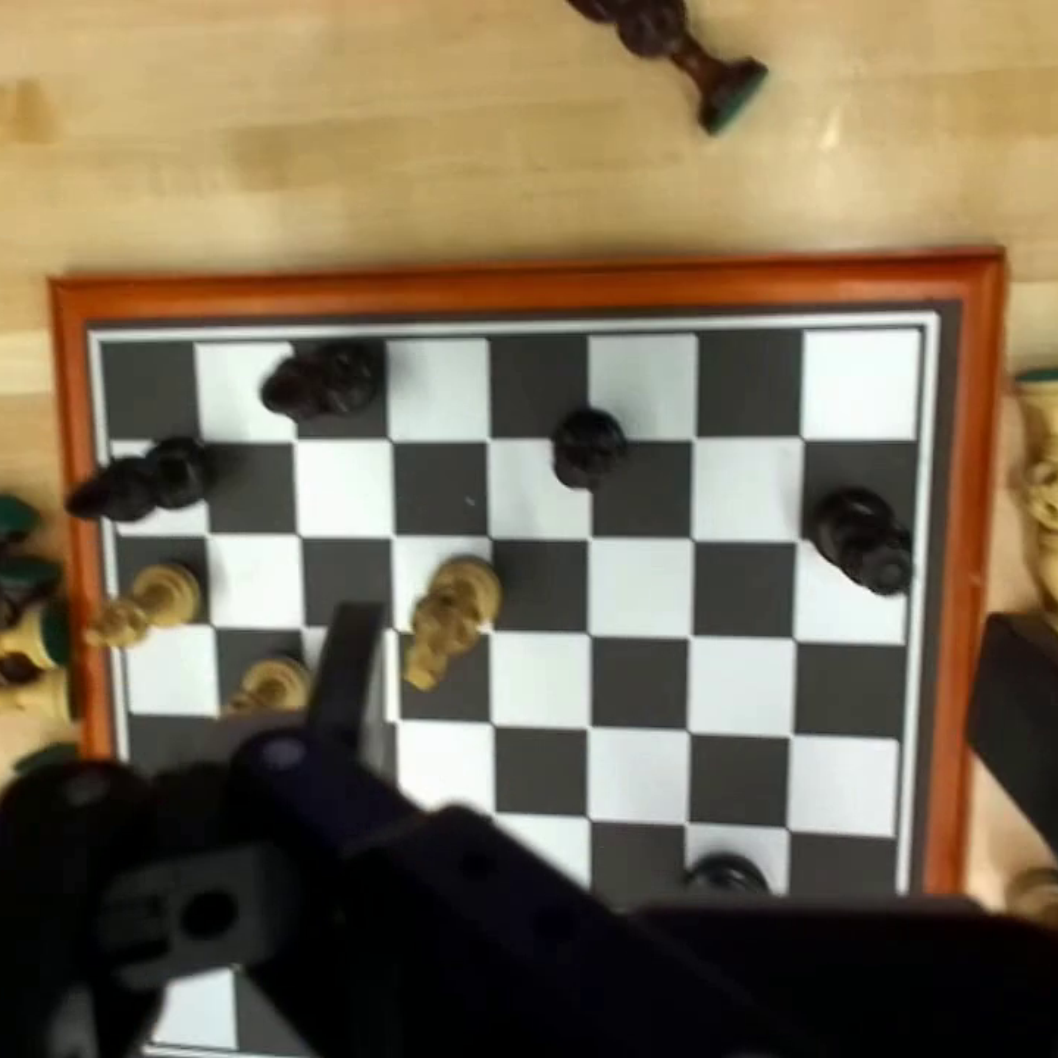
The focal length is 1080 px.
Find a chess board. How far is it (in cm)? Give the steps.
Location: (698, 703)
Edge pixels: (73, 601), (980, 573)
Apparent size = sqrt((980 - 73)^2 + (601 - 573)^2) = 907 px
True size: about 37.4 cm
Distance from the camera = focal length * true size / apparent size = 1080 * 37.4 / 907 = 44.5 cm
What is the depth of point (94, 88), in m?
0.441
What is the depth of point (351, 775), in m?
0.111
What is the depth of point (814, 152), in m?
0.401
